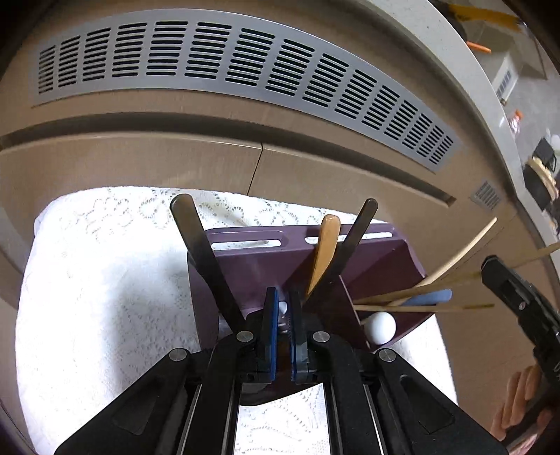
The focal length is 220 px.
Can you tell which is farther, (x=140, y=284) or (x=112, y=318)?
(x=140, y=284)

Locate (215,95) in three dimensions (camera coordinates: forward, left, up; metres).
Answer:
(0.159, 0.059, 0.129)

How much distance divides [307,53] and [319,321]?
20.7cm

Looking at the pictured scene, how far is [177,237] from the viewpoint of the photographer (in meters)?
0.22

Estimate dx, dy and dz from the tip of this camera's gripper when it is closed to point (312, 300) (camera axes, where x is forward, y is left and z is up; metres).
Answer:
(0.023, -0.024, -0.012)

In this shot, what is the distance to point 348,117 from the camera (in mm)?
200

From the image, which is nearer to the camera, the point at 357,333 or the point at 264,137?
the point at 357,333

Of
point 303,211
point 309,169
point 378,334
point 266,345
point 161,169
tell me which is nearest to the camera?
point 266,345

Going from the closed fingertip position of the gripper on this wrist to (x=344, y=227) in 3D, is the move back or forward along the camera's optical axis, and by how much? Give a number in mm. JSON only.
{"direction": "forward", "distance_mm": 32}

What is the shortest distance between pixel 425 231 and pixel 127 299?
1.932 feet

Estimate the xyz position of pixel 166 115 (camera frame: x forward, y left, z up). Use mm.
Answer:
(168, 114, 121)

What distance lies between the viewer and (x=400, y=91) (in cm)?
17.3

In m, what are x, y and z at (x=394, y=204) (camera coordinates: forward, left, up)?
(0.342, -0.201, 0.057)

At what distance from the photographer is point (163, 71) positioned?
125mm

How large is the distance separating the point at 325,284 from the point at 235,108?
0.17 metres

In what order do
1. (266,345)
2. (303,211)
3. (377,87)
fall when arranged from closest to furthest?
(266,345) → (377,87) → (303,211)

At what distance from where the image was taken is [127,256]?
0.18 metres

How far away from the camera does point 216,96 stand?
6.32 inches

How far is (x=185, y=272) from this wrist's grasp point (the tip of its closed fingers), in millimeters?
119

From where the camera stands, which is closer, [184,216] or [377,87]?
[184,216]

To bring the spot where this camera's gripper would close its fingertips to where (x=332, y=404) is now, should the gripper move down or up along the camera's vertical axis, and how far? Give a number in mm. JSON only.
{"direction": "down", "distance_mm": 17}

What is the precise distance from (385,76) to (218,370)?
26.8 cm

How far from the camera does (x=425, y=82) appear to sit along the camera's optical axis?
0.16 metres

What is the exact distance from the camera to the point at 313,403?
162mm

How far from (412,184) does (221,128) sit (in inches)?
12.62

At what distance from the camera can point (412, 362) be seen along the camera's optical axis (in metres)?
0.22
